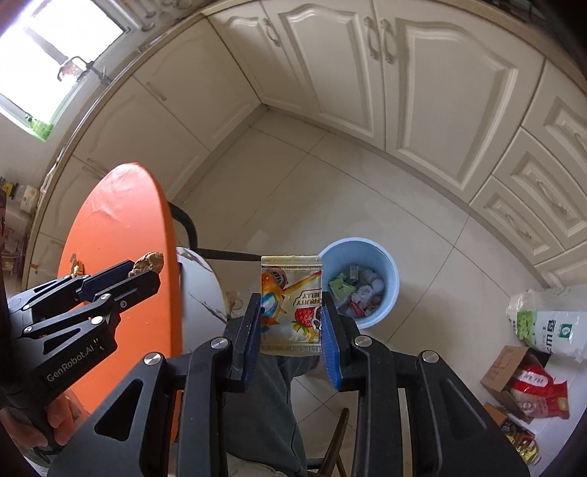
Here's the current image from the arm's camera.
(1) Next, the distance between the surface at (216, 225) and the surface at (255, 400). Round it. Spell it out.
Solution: Thirty-five inches
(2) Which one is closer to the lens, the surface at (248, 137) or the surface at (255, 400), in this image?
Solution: The surface at (255, 400)
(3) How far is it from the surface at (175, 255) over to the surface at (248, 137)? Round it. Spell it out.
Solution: Forty-six inches
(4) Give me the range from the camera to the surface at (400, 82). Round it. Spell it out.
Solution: Eighteen inches
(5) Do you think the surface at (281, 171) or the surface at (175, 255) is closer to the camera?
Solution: The surface at (175, 255)
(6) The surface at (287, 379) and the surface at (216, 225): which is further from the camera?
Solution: The surface at (216, 225)
